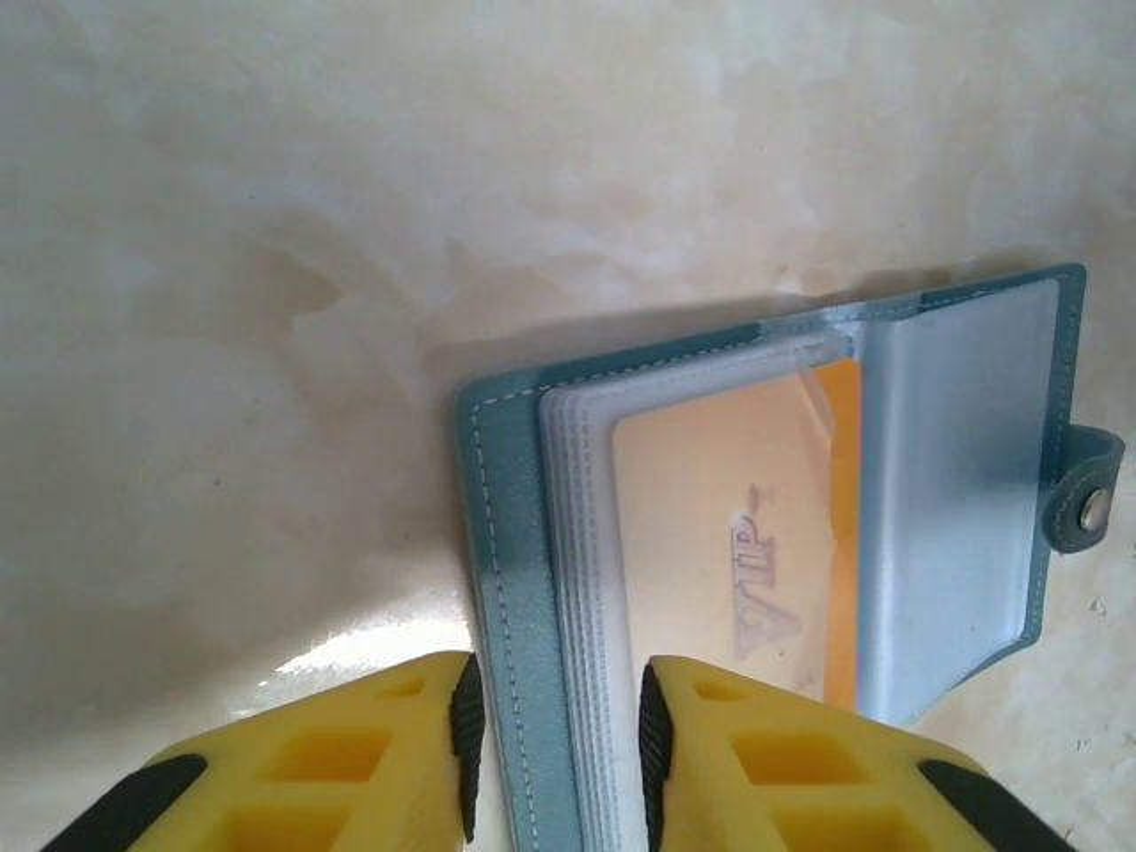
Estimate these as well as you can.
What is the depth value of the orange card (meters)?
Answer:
0.121 meters
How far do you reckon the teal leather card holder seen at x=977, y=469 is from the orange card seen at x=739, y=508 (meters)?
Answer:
0.073 meters
